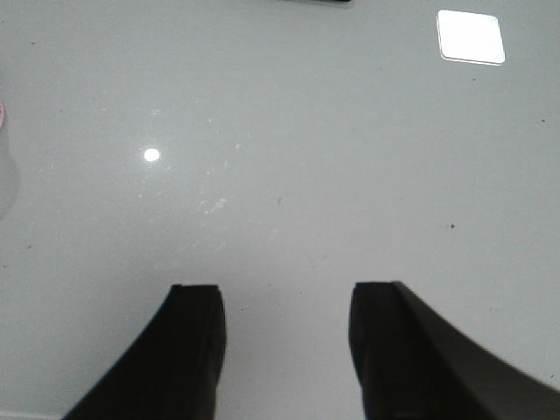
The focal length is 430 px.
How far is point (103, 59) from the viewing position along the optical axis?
424 millimetres

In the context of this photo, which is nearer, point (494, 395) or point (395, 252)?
point (494, 395)

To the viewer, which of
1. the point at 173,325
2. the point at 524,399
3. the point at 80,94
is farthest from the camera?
the point at 80,94

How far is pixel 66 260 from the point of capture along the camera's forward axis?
335 mm

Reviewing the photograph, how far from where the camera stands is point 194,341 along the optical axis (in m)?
0.089

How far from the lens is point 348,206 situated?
37.2 cm

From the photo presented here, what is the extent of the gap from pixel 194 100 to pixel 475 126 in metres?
0.272

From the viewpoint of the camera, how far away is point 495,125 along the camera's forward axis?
42.3 centimetres

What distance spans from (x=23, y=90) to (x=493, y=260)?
442mm

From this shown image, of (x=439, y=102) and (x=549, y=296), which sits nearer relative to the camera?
(x=549, y=296)

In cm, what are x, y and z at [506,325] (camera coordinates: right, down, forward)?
(17.7, 9.7, 33.7)

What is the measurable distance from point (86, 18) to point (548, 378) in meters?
0.523

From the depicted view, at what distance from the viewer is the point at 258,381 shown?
1.006 ft

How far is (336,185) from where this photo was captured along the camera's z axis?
38.1 cm

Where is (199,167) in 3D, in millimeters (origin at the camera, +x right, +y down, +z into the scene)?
(-69, -28, 379)

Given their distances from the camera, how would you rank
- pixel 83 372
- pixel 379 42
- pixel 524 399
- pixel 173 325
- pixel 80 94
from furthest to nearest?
pixel 379 42 > pixel 80 94 > pixel 83 372 > pixel 173 325 > pixel 524 399

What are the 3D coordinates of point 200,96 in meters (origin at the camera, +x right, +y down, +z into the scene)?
(-0.073, -0.098, 0.412)

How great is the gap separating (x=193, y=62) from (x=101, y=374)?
0.290 metres

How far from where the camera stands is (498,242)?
0.368 m

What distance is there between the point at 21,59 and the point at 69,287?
23.6 centimetres

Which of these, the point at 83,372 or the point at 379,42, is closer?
the point at 83,372

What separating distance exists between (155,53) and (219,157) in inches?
5.37

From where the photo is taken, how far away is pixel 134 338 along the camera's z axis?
0.314 m
